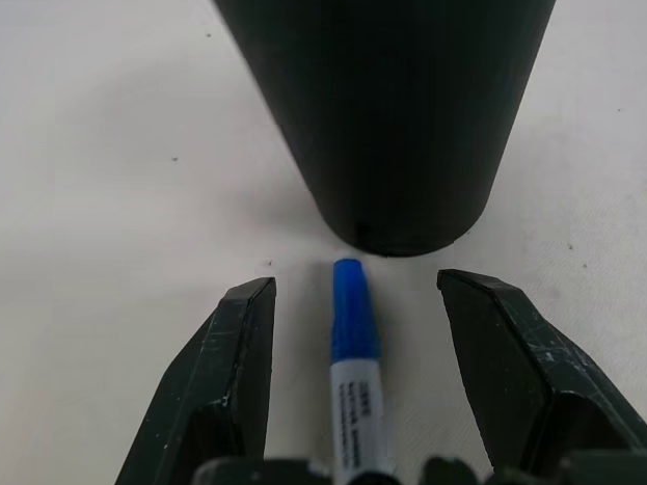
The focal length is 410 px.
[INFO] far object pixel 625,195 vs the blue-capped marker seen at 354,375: Pixel 625,195
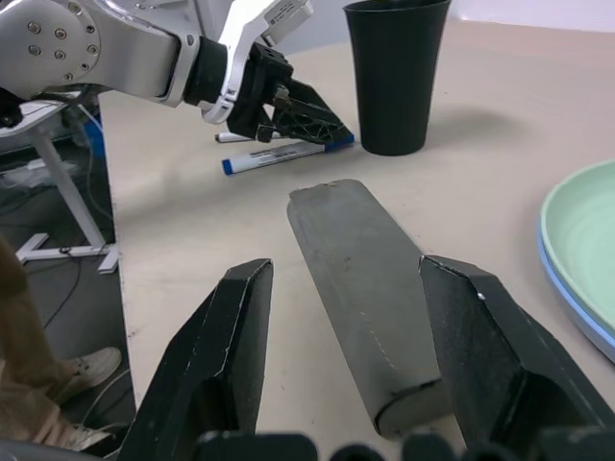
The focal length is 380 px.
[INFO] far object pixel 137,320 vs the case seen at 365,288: Pixel 137,320
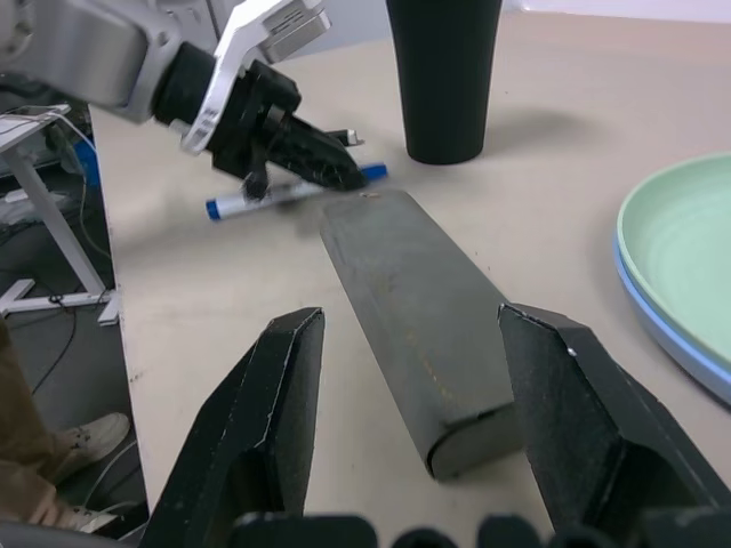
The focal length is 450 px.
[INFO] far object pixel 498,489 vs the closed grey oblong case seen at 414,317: The closed grey oblong case seen at 414,317
